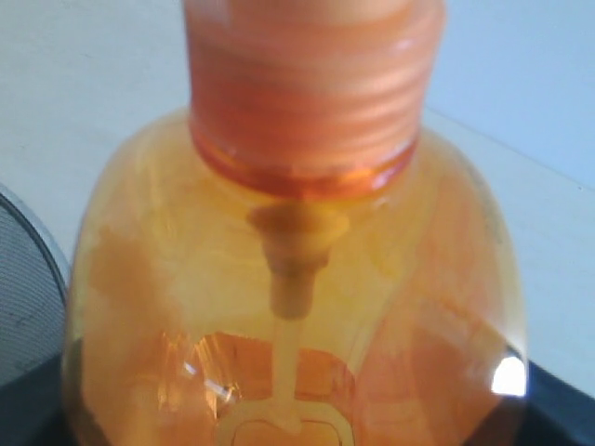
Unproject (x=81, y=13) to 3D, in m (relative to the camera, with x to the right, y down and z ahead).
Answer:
(-0.186, -0.165, 0.401)

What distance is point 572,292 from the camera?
450 millimetres

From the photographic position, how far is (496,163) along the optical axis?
21.04 inches

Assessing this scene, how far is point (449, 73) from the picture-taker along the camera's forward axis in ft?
1.61

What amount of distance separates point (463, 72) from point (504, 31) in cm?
5.5

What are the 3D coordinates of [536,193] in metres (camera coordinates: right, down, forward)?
(0.277, -0.011, 0.531)

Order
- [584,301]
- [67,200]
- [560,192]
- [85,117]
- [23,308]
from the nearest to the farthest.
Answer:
[23,308]
[67,200]
[85,117]
[584,301]
[560,192]

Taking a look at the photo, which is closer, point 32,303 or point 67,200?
point 32,303

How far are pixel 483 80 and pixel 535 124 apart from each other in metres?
0.08

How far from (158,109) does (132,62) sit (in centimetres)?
5.4

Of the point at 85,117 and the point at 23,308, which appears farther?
the point at 85,117

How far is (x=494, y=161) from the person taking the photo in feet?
1.75

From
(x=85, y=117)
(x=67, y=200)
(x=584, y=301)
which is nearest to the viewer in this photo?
(x=67, y=200)

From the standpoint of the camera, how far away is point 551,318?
1.368 feet

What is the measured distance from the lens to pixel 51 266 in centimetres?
19.6

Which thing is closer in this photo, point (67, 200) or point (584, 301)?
point (67, 200)

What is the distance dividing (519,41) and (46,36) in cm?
42.5

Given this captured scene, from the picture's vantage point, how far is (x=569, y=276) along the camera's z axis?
46.3 cm

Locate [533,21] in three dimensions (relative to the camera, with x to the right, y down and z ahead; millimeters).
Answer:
(222, -170, 434)

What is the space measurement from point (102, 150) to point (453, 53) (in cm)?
35.2

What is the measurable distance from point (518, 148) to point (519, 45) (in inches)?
5.40

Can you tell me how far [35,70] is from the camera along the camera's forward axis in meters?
0.35

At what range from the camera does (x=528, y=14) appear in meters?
0.43
